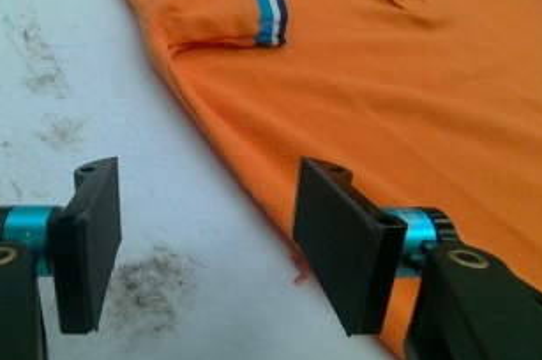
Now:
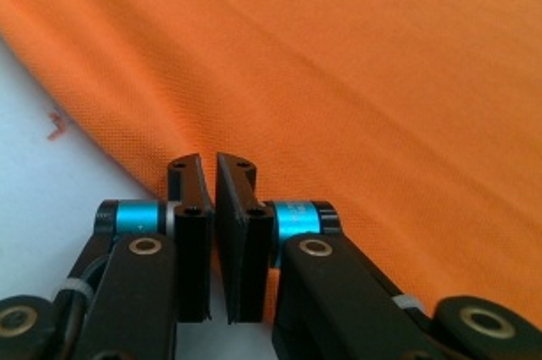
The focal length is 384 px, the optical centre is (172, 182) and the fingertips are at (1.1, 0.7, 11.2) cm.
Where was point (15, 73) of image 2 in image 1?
[251, 207]
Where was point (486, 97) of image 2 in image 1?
out of view
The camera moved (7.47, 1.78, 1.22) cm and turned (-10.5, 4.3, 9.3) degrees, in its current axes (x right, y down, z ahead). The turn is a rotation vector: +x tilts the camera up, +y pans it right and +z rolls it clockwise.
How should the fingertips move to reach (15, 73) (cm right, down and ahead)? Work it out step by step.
In image 1: (251, 207)
Lens distortion: small
Without the rotation = (251, 207) rotated by (10.5, -4.3, -9.3) degrees = (219, 126)
Disparity in x = 219 - 15 = 204 px
Pixels from centre = 219 - 172 = 47 px
Depth = (focal length · move right - pixels from centre · move ahead) / disparity = (384 · 7.47 - 47 · 1.22) / 204 = (2868.48 - 57.34) / 204 = 2811.14 / 204 = 13.8 cm
Right of the camera = (x - centre x) · depth / focal length = (15 - 172) · 13.8 / 384 = -5.6 cm
Down from the camera = (y - centre y) · depth / focal length = (73 - 182) · 13.8 / 384 = -3.9 cm
Offset = (right, down, depth) - fingertips = (-5.6, -3.9, 13.8) - (1.1, 0.7, 11.2) = (-6.7, -4.6, 2.6) cm
Between the fingers? no
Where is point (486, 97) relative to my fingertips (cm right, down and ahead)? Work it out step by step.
In image 1: out of view, so can't triangulate
Estimated depth ≈ 15.0 cm
Right of the camera = (x - centre x) · depth / focal length = (486 - 172) · 15.0 / 384 = 12.3 cm
Down from the camera = (y - centre y) · depth / focal length = (97 - 182) · 15.0 / 384 = -3.3 cm
Offset = (right, down, depth) - fingertips = (12.3, -3.3, 15.0) - (1.1, 0.7, 11.2) = (11.2, -4.0, 3.8) cm
Between the fingers? no
